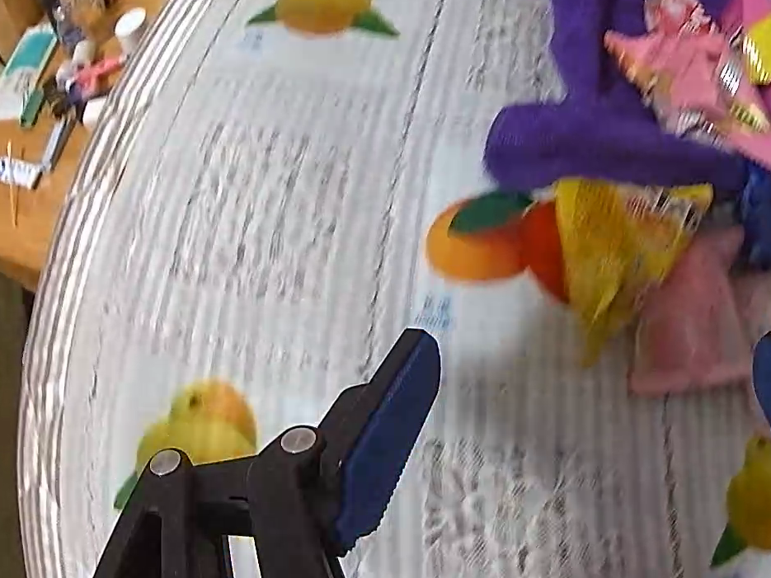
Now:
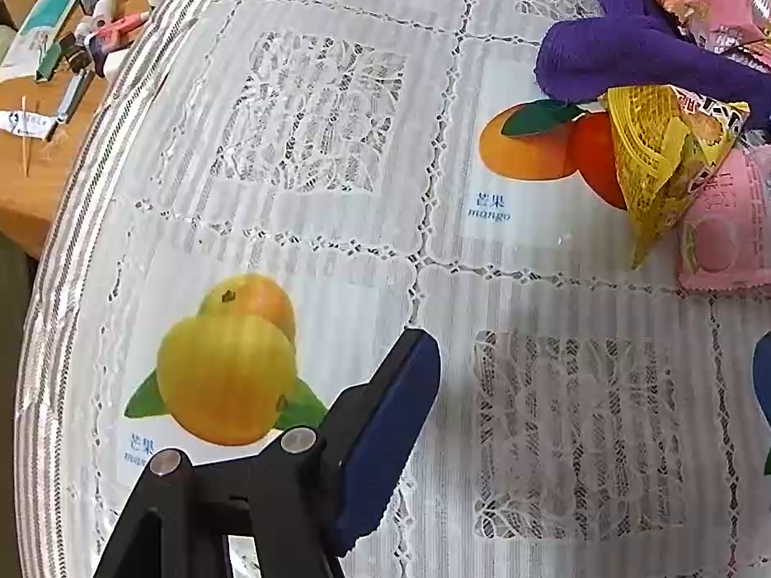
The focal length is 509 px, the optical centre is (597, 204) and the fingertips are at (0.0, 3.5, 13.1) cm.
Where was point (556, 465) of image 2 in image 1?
[502, 564]
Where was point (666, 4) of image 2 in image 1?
[629, 71]
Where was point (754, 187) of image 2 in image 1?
[713, 281]
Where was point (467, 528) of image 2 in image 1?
out of view
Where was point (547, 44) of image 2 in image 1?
[495, 135]
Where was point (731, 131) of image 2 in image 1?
[688, 228]
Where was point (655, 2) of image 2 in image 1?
[617, 70]
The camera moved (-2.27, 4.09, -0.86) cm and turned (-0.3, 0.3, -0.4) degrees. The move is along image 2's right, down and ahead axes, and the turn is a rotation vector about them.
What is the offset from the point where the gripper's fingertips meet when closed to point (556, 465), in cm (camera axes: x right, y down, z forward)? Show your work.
In image 1: (502, 564)
Lens distortion: too large to triangulate
Depth by eye ≈ 16.2 cm
Right of the camera ≈ -1.5 cm
Down from the camera ≈ 9.2 cm
Offset = (right, down, depth) - fingertips = (-1.5, 9.2, 16.2) - (0.0, 3.5, 13.1) = (-1.5, 5.7, 3.1) cm
Between the fingers? no
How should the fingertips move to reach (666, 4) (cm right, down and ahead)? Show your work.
In image 1: (629, 71)
Lens distortion: too large to triangulate
Depth by eye ≈ 26.5 cm
Right of the camera ≈ 3.8 cm
Down from the camera ≈ -11.1 cm
Offset = (right, down, depth) - fingertips = (3.8, -11.1, 26.5) - (0.0, 3.5, 13.1) = (3.8, -14.6, 13.4) cm
Between the fingers? no
